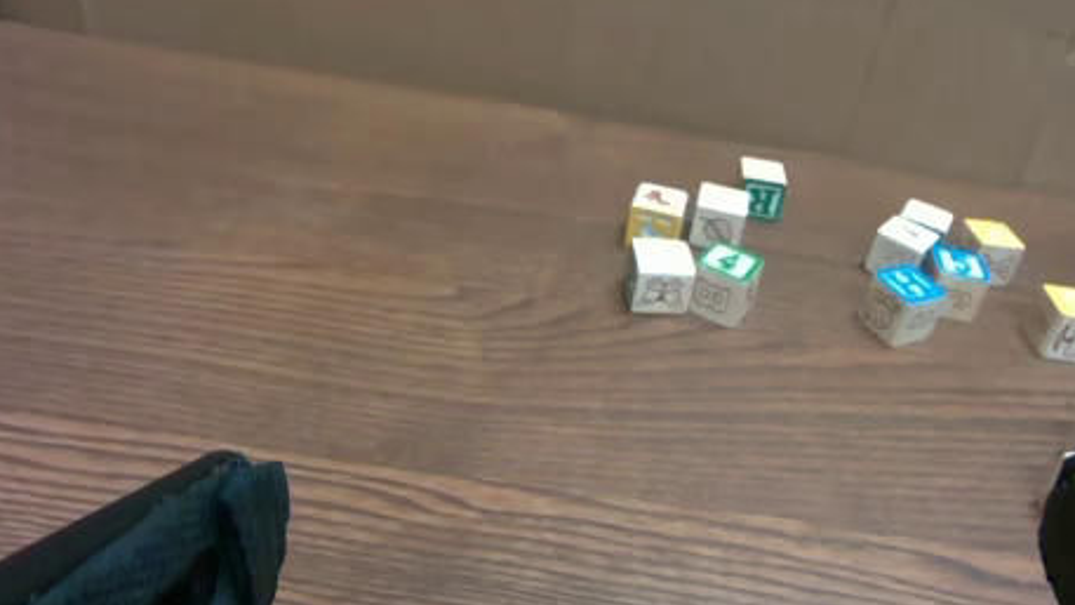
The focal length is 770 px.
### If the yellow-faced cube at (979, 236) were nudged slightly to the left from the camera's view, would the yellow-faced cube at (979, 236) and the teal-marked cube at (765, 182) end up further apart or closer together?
closer together

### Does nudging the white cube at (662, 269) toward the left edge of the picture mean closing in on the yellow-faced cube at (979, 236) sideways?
no

